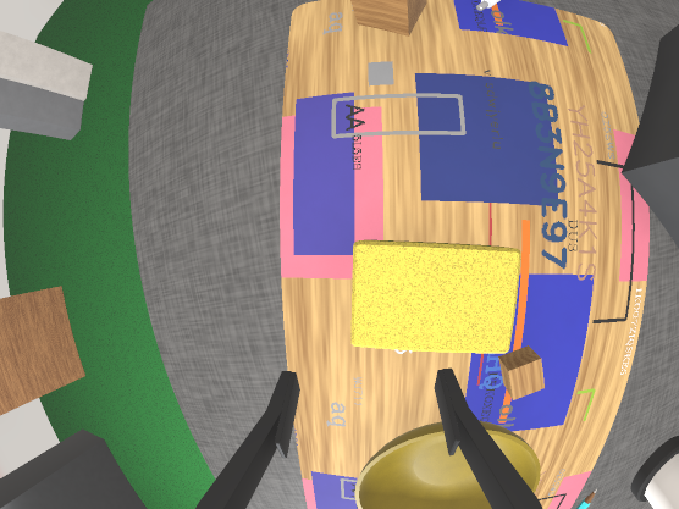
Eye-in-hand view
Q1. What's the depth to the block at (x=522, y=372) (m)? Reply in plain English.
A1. The camera is 0.145 meters from the block at (x=522, y=372).

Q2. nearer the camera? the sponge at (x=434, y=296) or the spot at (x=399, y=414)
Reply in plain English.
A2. It's the sponge at (x=434, y=296).

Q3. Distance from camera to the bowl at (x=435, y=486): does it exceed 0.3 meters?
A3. No

